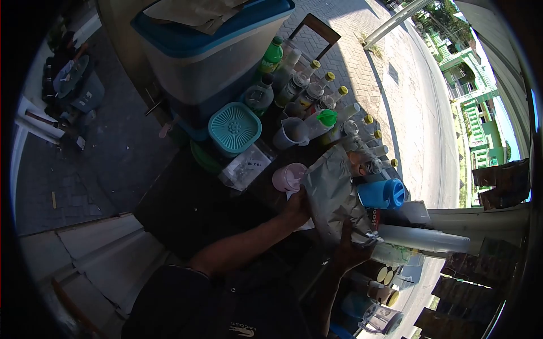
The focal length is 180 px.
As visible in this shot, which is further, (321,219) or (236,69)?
(321,219)

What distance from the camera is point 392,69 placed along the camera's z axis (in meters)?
2.793

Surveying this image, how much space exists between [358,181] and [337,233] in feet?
1.753

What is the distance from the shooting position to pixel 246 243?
331 millimetres

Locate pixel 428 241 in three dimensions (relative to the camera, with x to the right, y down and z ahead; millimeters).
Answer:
(592, 276, 445)

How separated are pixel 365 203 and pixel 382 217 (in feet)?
1.217

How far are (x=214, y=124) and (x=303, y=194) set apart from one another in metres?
0.311

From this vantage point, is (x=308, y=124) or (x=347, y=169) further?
(x=308, y=124)

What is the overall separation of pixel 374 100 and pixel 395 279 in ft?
8.313

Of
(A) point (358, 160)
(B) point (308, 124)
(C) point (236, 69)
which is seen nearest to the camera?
(C) point (236, 69)

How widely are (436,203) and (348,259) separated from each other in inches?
161.51

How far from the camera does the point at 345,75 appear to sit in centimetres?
210.9

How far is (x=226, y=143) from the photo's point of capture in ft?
1.514

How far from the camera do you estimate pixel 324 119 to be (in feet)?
1.684

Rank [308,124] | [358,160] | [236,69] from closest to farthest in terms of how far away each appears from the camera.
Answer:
[236,69], [308,124], [358,160]

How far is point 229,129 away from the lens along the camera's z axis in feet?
1.534

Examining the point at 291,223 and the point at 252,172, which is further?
the point at 252,172

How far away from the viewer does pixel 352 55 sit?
2.312 meters

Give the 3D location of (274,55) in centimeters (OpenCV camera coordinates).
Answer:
(-0.8, -35.2, 44.6)

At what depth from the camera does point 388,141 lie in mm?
2272

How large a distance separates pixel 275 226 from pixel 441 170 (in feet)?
15.968

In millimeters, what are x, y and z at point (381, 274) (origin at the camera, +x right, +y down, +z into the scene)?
(512, 510, 635)

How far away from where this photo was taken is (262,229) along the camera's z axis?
36.4cm
